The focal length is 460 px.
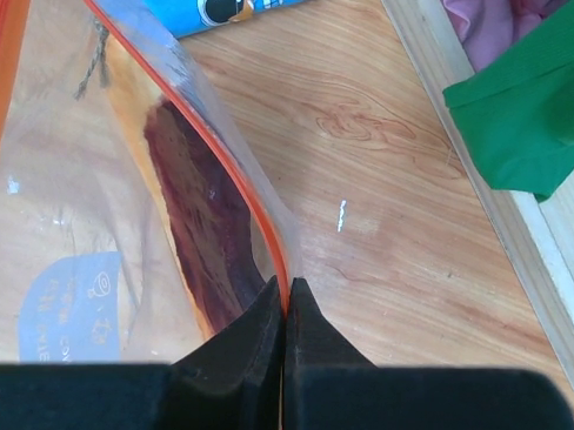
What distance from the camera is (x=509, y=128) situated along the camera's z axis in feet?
0.80

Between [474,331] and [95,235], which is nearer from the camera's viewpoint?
[95,235]

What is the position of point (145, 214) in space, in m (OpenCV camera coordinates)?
(-0.112, 0.000, 0.367)

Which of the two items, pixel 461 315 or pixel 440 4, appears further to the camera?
pixel 461 315

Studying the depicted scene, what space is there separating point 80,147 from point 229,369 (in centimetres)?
32.8

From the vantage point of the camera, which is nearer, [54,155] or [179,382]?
[179,382]

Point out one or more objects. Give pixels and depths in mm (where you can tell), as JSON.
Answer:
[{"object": "green cloth", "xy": [571, 80], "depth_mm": 190}, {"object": "dark red slice", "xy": [201, 216]}]

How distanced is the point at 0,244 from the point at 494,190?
15.06 inches

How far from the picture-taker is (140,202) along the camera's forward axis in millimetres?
366

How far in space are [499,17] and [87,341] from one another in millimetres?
400

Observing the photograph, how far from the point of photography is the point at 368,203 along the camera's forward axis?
1.232 feet

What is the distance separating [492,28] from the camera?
33.2 centimetres

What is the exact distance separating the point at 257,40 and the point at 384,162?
13.9cm

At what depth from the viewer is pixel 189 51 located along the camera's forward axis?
0.36 m

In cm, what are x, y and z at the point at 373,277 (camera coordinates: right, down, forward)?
(7.3, 5.3, 37.9)

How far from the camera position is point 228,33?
0.36 m

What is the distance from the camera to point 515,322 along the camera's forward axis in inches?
15.42

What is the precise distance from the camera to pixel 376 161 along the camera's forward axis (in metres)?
0.37
